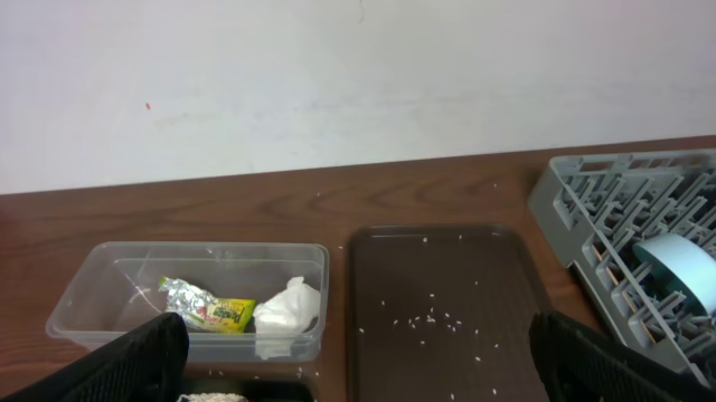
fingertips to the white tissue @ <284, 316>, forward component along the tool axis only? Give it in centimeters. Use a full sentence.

Only counting the approach direction, the white tissue @ <284, 316> is forward of the fingertip plane by 30.5 centimeters.

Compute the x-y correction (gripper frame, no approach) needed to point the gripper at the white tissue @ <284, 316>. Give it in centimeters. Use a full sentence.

The sideways and vertical offset from the gripper's axis to the white tissue @ <284, 316> is 10.4 centimeters left and 28.7 centimeters down.

